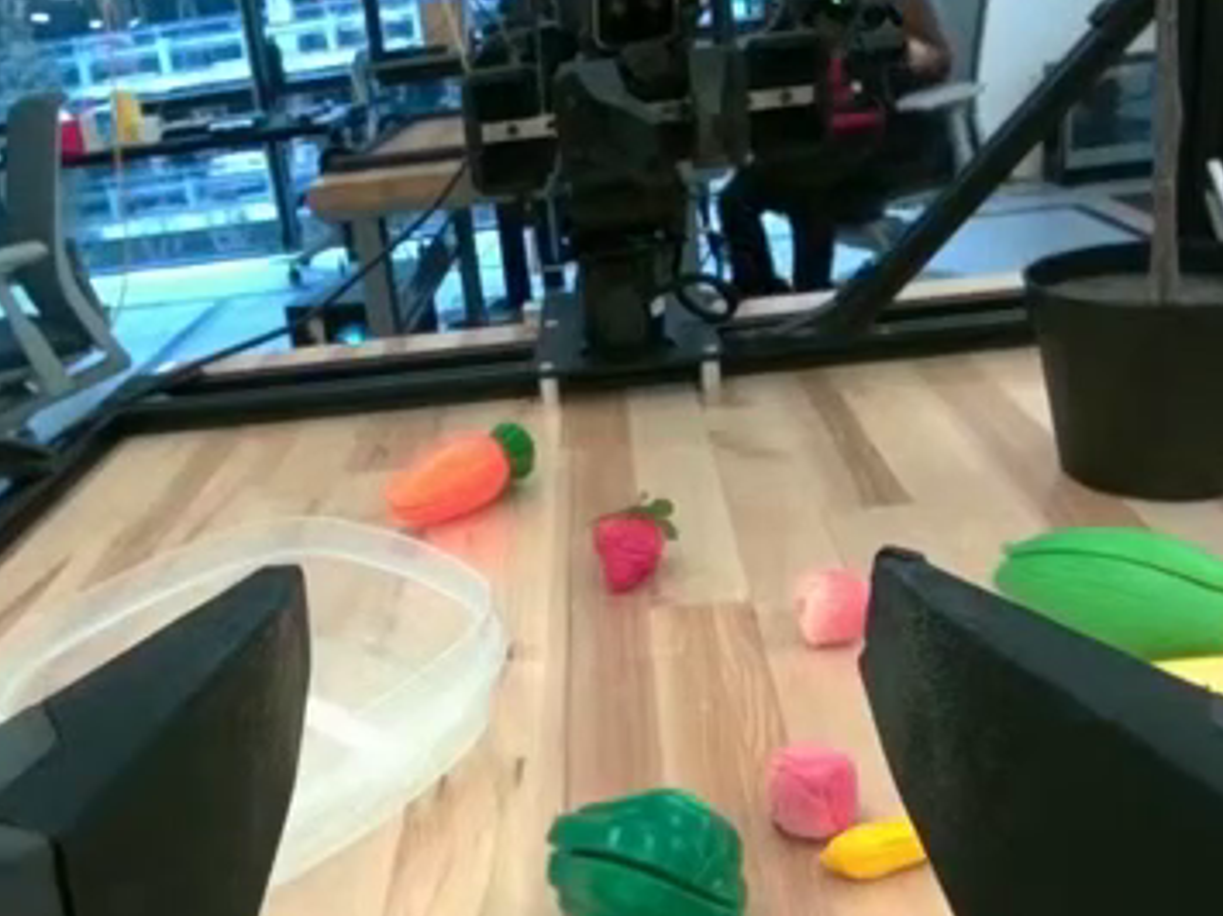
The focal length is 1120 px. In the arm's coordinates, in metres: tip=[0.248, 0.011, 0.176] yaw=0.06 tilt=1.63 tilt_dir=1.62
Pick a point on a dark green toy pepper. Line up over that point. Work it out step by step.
Dark green toy pepper: at (649, 855)
Where the gripper would land: below the image
Gap right in the image ≈ 0.018 m
Gap up in the image ≈ 0.141 m
Image right, in the arm's axes = (cos(yaw), sin(yaw)) = (cos(0.06), sin(0.06)) = (0.998, 0.060)
Image up, in the arm's axes = (-sin(yaw), cos(yaw)) = (-0.060, 0.998)
Move = gap right × image right + gap up × image up = 0.018 × (0.998, 0.060) + 0.141 × (-0.060, 0.998) = (0.010, 0.142) m
Target = tip + move = (0.248, 0.011) + (0.010, 0.142) = (0.258, 0.153) m
Length of the move = √(0.010² + 0.142²) = 0.142 m
Lined up before the move (within 0.02 m)? 0.142 ≥ 0.02, so no
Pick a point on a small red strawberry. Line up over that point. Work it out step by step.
Small red strawberry: at (635, 535)
Where the gripper would land: below the image
Gap right in the image ≈ 0.045 m
Gap up in the image ≈ 0.362 m
Image right, in the arm's axes = (cos(yaw), sin(yaw)) = (cos(0.06), sin(0.06)) = (0.998, 0.060)
Image up, in the arm's axes = (-sin(yaw), cos(yaw)) = (-0.060, 0.998)
Move = gap right × image right + gap up × image up = 0.045 × (0.998, 0.060) + 0.362 × (-0.060, 0.998) = (0.023, 0.364) m
Target = tip + move = (0.248, 0.011) + (0.023, 0.364) = (0.271, 0.375) m
Length of the move = √(0.023² + 0.364²) = 0.365 m
Lined up before the move (within 0.02 m)? 0.365 ≥ 0.02, so no
